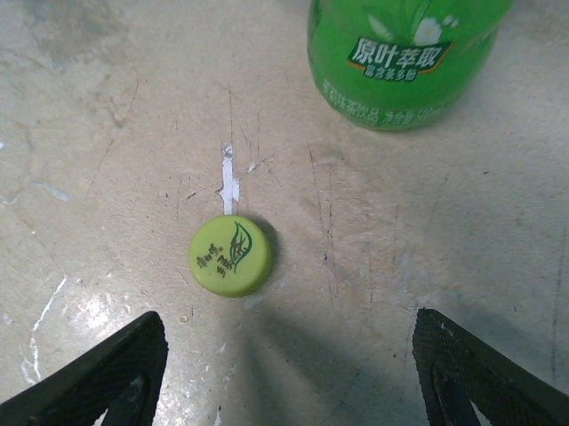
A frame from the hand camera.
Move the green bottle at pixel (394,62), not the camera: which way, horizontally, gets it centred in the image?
left
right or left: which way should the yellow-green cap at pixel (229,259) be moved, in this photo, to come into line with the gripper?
right
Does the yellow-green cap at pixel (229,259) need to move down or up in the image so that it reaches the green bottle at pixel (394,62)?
up
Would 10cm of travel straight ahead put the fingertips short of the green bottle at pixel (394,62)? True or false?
false
